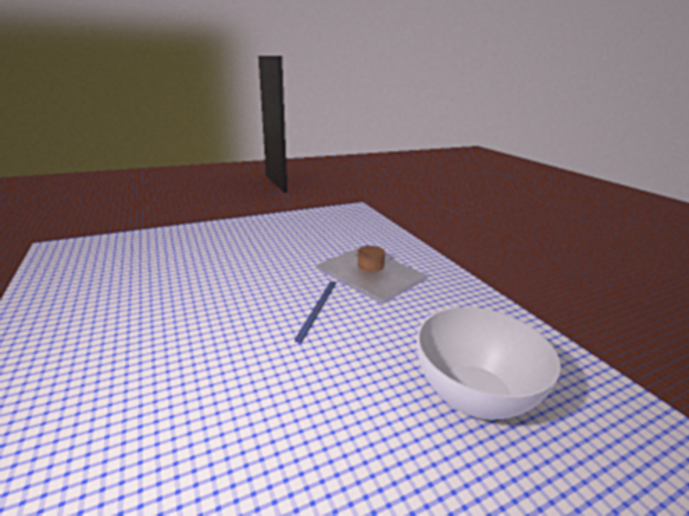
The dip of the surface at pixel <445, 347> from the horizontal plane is 55 deg.
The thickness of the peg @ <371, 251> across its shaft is 5.3 cm.
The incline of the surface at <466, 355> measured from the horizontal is 48 deg.
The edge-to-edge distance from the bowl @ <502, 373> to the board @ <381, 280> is 14.3 cm.
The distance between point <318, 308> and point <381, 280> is 13.8 cm.
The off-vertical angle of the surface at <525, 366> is 32 deg.
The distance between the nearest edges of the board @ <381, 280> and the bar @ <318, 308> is 1.2 cm.
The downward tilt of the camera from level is 27 deg.
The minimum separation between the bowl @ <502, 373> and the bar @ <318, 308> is 17.0 cm.
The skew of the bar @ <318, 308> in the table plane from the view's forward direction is 15 deg.
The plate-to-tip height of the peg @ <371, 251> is 3.1 cm.
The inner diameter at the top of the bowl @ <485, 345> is 15.4 cm.
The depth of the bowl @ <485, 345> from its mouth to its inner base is 6.9 cm.
